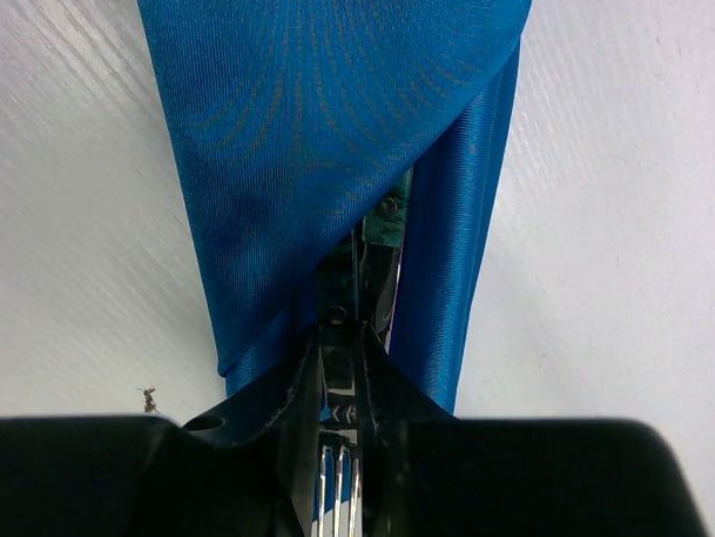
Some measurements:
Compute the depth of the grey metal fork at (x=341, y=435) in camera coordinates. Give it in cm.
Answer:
Approximately 15.8 centimetres
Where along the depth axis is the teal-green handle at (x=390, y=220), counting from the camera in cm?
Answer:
Approximately 13.3 centimetres
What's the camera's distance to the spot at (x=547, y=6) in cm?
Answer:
Approximately 12.6 centimetres
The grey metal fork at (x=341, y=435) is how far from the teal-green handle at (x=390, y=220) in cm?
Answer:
Approximately 7.7 centimetres
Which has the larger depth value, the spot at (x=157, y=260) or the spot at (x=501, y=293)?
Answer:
The spot at (x=501, y=293)
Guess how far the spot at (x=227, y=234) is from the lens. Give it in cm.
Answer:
Approximately 12.4 centimetres
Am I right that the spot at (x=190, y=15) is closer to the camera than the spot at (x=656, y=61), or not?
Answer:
Yes
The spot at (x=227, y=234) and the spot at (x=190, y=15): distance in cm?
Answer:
Approximately 5.2 centimetres
